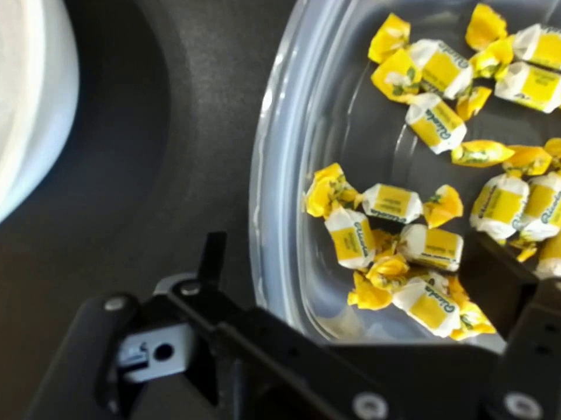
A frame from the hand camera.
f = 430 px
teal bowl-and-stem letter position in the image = teal bowl-and-stem letter not visible
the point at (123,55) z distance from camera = 18.2 centimetres
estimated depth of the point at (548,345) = 8.9 centimetres
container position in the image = (275,175)
